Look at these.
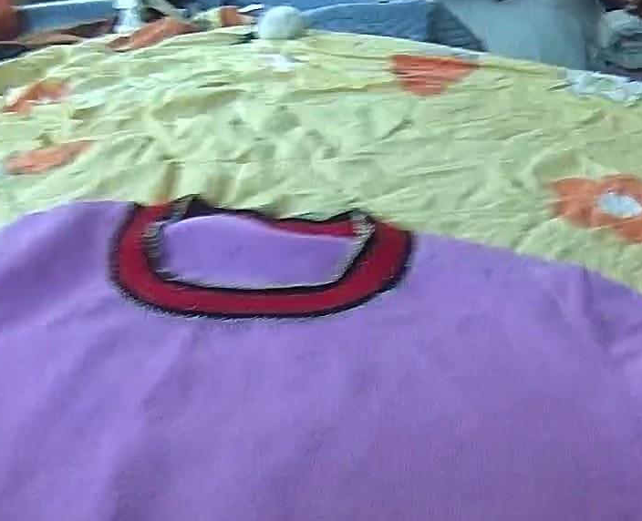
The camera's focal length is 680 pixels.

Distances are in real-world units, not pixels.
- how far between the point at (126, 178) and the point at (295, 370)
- 256 millimetres.
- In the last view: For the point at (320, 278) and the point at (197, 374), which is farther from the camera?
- The point at (320, 278).
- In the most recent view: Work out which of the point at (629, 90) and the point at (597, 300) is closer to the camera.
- The point at (597, 300).
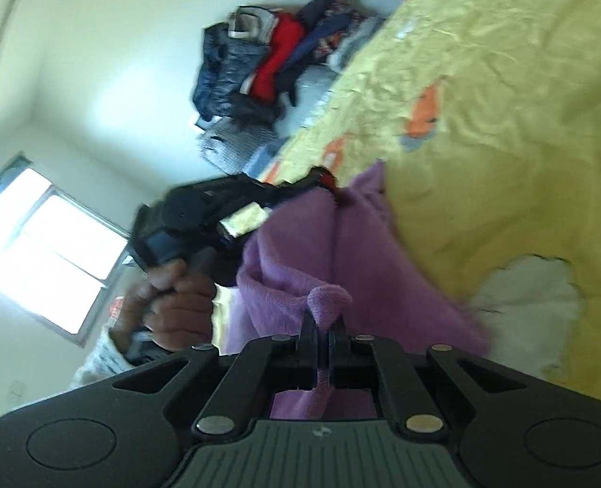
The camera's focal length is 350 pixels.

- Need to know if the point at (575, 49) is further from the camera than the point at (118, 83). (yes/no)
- No.
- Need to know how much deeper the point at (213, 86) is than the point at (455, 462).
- 2044 millimetres.
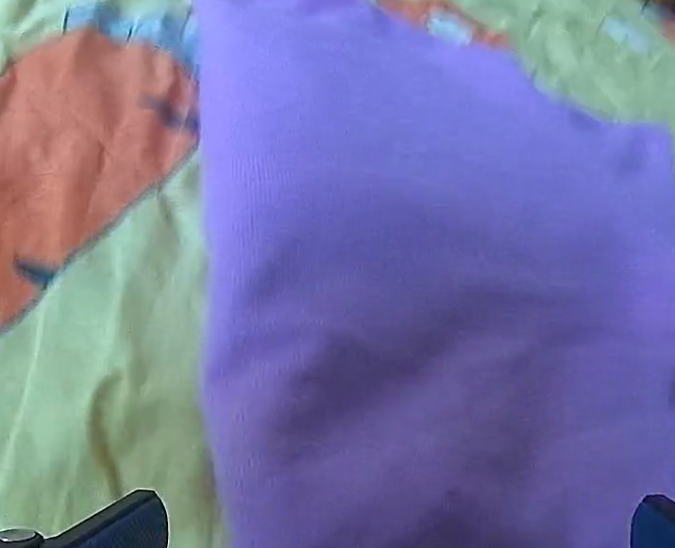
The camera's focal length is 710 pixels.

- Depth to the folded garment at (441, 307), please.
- 222 millimetres.
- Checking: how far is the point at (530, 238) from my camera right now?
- 256 millimetres.
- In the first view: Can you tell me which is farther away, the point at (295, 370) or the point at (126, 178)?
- The point at (126, 178).
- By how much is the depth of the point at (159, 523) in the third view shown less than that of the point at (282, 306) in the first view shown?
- 197 millimetres.
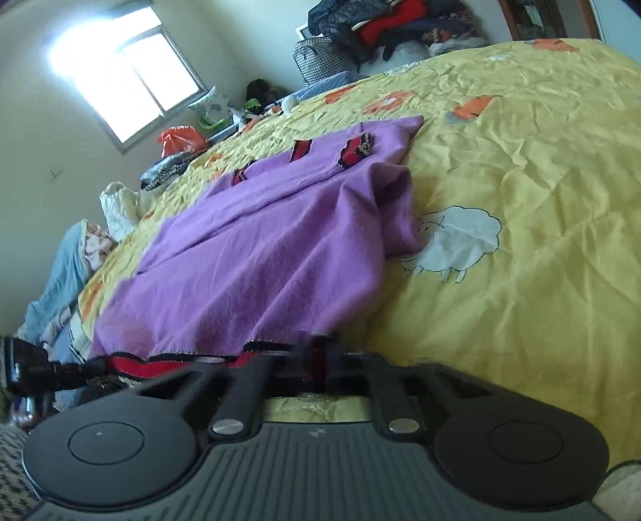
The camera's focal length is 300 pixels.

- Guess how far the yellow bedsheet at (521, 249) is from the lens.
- 136 millimetres.
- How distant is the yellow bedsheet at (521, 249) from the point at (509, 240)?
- 10 millimetres.
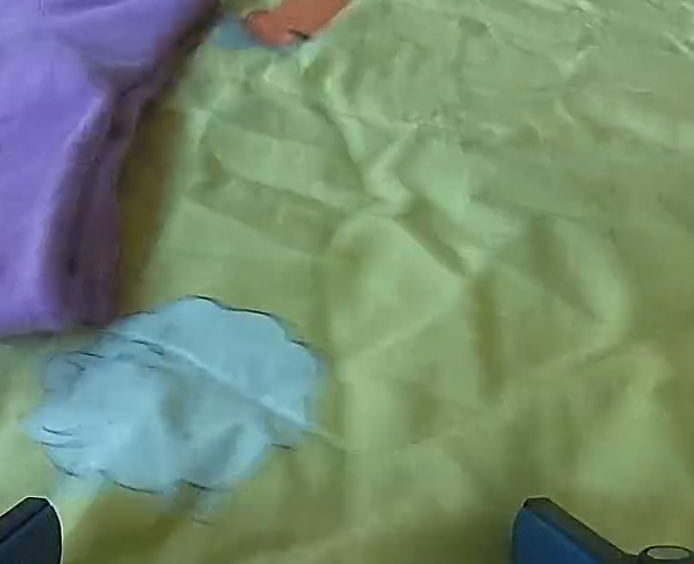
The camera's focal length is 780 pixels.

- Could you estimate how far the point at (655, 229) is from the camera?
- 219 millimetres.
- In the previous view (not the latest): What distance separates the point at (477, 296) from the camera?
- 134 millimetres.
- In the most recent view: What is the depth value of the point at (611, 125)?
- 268 millimetres.
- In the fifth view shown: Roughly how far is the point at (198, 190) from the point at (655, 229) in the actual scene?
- 143 millimetres.
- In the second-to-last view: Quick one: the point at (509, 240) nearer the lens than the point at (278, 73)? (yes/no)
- Yes.
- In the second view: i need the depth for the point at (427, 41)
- 366 millimetres.
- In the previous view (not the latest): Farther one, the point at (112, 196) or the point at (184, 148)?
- The point at (184, 148).
